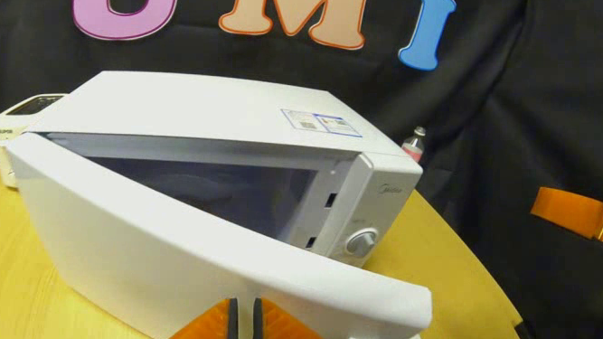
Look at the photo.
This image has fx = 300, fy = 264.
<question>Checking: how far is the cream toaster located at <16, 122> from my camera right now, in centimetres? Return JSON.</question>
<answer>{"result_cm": 31.8}</answer>
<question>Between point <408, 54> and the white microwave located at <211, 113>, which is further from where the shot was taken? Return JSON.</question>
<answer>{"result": "point <408, 54>"}</answer>
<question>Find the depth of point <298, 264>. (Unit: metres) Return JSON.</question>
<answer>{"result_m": 0.145}</answer>
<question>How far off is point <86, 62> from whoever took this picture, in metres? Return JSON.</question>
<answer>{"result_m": 0.506}</answer>
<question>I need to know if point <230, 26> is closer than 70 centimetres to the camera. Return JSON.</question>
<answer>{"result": true}</answer>
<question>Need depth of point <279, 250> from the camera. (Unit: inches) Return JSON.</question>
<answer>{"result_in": 5.9}</answer>
